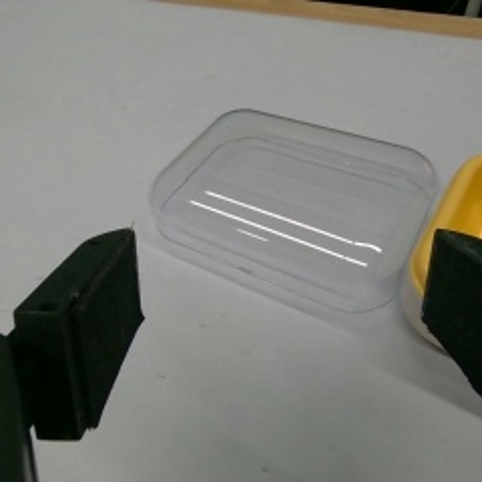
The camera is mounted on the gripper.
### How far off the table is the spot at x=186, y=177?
Measured up from the table, the spot at x=186, y=177 is at 0.0 cm.

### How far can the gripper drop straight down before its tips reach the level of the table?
To bring its tips level with the table, the hand must descend 7.4 cm.

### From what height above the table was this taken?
The camera is 16.3 cm above the table.

